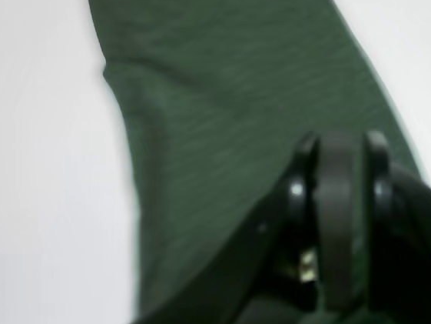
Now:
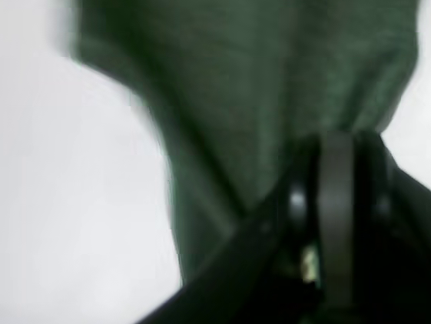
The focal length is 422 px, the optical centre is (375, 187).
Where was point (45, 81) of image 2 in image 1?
[22, 130]
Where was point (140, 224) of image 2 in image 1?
[91, 200]
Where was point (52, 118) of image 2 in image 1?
[27, 150]
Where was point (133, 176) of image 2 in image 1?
[85, 173]
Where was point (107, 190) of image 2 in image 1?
[67, 185]
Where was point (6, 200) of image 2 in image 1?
out of view
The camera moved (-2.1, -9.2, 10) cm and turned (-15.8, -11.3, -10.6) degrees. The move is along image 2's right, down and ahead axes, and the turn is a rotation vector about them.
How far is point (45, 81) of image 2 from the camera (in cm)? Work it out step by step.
Match in image 1: (22, 130)
Lens distortion: small
Corrected for the turn = (22, 130) rotated by (15.8, 11.3, 10.6) degrees = (145, -36)
Parallax in y = -36 - 81 = -117 px
Pixels from centre = -36 - 187 = -223 px
Depth = (focal length * move down - pixels from centre * move ahead) / parallax = (422 * (-9.2) - (-223) * 10) / (-117) = (-3882.4 - (-2230)) / (-117) = -1652.4 / (-117) = 14.1 cm
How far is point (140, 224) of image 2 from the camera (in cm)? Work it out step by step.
Match in image 1: (91, 200)
Lens distortion: small
Corrected for the turn = (91, 200) rotated by (15.8, 11.3, 10.6) degrees = (202, 44)
Parallax in y = 44 - 224 = -180 px
Pixels from centre = 44 - 187 = -143 px
Depth = (focal length * move down - pixels from centre * move ahead) / parallax = (422 * (-9.2) - (-143) * 10) / (-180) = (-3882.4 - (-1430)) / (-180) = -2452.4 / (-180) = 13.6 cm
